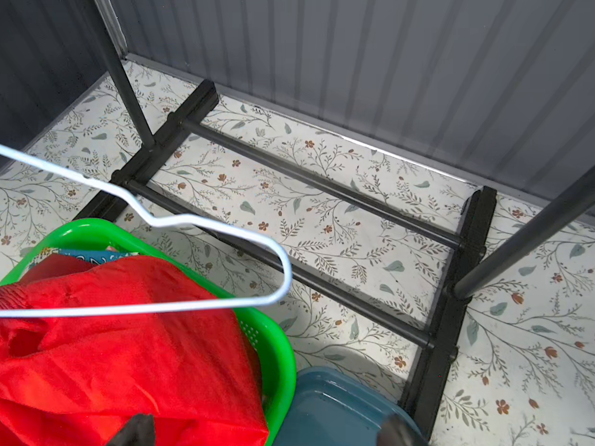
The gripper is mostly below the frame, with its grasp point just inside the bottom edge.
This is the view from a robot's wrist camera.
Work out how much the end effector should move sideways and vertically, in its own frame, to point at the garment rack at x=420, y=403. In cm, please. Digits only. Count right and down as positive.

+17.3, +23.0

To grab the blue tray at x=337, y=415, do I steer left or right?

right

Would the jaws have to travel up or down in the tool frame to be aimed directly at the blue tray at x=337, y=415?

down

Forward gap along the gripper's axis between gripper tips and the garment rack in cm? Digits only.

20.1

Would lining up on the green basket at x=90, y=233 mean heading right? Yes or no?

no

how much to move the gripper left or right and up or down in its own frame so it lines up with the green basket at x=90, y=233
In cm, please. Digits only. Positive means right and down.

-24.9, +9.1

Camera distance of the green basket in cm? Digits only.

44.2

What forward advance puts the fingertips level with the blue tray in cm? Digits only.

21.3

